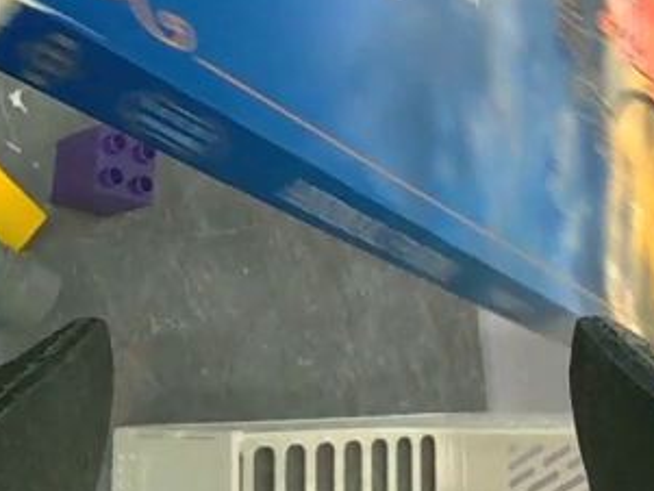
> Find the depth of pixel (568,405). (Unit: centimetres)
66.5 cm, roughly.
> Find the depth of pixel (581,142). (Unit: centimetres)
17.4 cm, roughly.
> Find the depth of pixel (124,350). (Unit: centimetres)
46.5 cm, roughly.
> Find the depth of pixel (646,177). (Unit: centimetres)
18.9 cm, roughly.
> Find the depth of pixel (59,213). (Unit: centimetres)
44.8 cm, roughly.
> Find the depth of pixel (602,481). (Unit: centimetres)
12.9 cm, roughly.
